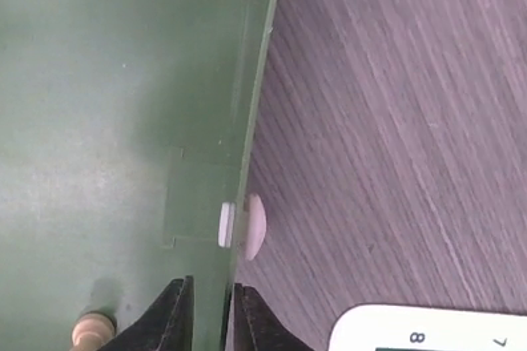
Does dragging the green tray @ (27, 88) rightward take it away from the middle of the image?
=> no
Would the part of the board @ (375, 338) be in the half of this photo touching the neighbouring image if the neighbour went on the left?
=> no
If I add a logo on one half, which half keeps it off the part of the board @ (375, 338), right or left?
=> left
